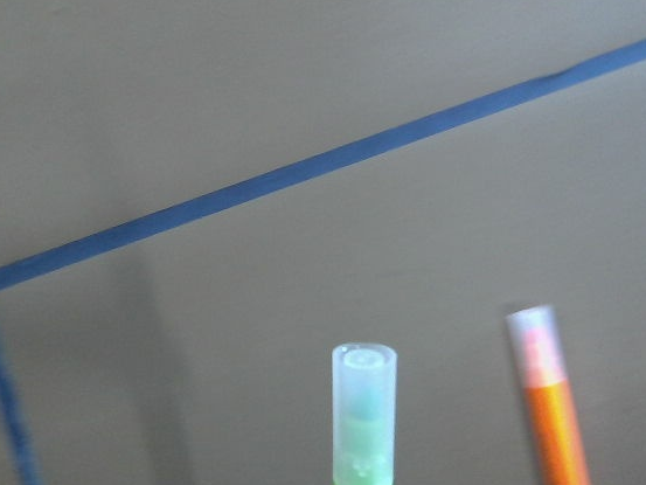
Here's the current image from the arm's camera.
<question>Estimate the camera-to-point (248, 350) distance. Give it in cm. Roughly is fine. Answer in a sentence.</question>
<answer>The distance from the camera to point (248, 350) is 25 centimetres.</answer>
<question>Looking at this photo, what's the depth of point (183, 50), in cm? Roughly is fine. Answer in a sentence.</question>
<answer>In camera coordinates, point (183, 50) has a depth of 25 centimetres.</answer>
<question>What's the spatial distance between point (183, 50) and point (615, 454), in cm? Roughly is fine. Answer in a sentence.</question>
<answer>The vector from point (183, 50) to point (615, 454) has a length of 28 centimetres.</answer>
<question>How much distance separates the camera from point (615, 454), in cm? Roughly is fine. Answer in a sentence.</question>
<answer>Measured from the camera, point (615, 454) is 26 centimetres away.</answer>
